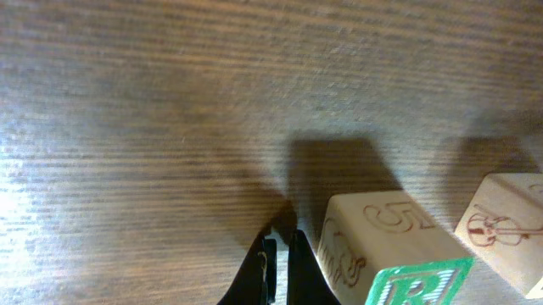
The z-distance from the camera to pixel (316, 235) is 0.099 meters.
The z-distance from the camera to pixel (400, 53) is 0.074 meters.
From where the picture was taken, pixel (395, 152) is about 0.089 meters away.
The camera is separated from pixel (485, 15) by 0.075 meters.
The range from the camera to pixel (408, 188) is 0.098 meters.
Pixel (372, 157) is at a depth of 0.088 meters.
